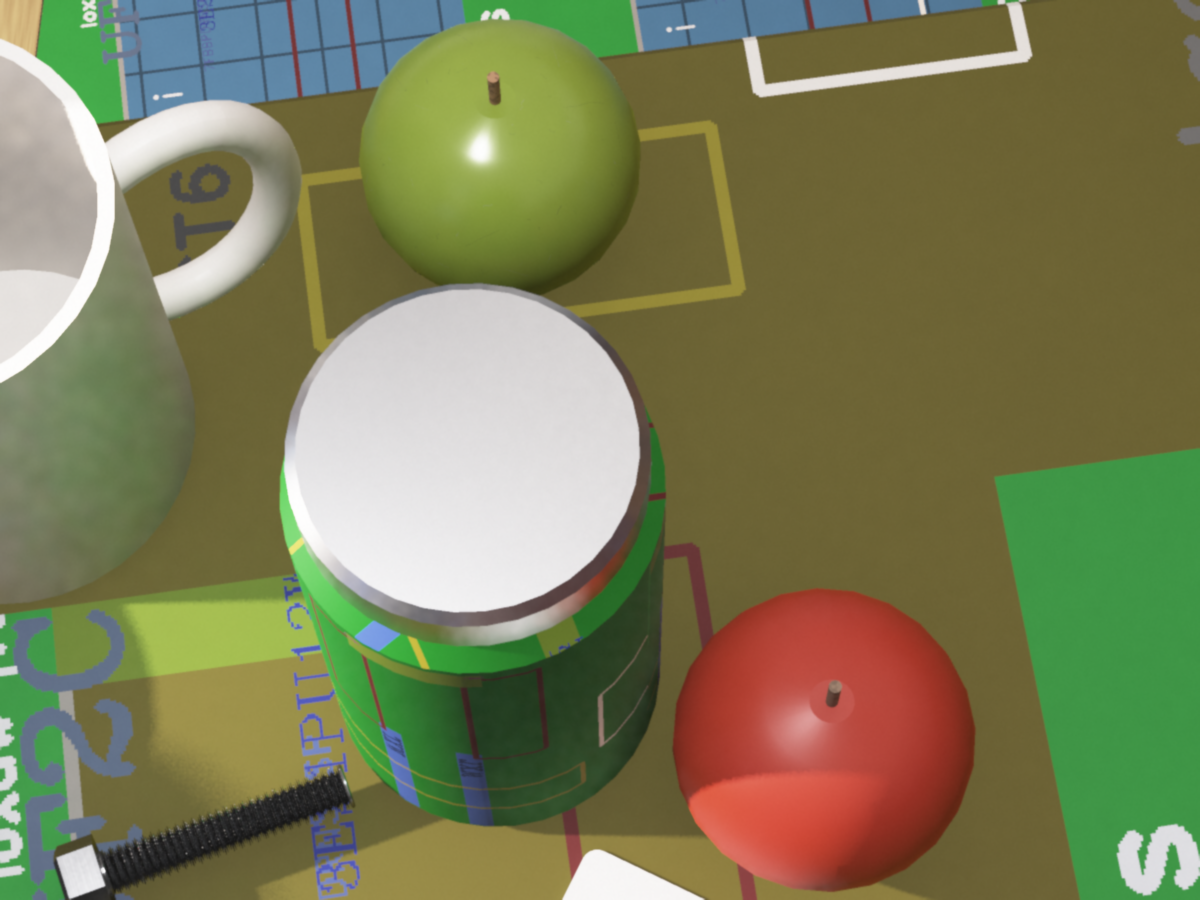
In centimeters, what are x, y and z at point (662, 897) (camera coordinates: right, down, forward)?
(1.3, 9.2, 62.4)

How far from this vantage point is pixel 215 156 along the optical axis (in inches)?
27.01

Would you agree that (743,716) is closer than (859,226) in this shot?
Yes

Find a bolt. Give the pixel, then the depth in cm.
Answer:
(198,840), 61.9 cm

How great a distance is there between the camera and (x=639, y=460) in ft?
1.682

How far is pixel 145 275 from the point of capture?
0.595m

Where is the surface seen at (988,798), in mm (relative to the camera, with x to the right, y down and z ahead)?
(81, 73, 632)

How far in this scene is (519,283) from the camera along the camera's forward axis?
0.642m

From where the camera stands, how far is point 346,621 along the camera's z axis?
523 mm

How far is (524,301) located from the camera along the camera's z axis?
0.523 meters

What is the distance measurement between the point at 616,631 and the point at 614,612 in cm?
1.2

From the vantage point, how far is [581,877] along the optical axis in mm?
626

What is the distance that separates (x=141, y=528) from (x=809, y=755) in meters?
0.158

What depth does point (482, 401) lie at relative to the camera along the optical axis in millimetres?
517

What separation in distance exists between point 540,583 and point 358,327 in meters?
0.056

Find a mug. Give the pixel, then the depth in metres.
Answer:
(113, 336), 0.573 metres

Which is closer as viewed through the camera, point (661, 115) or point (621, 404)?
point (621, 404)

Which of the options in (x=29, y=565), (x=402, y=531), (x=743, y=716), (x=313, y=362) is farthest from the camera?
(x=313, y=362)

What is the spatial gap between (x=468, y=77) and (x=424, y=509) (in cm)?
14.9
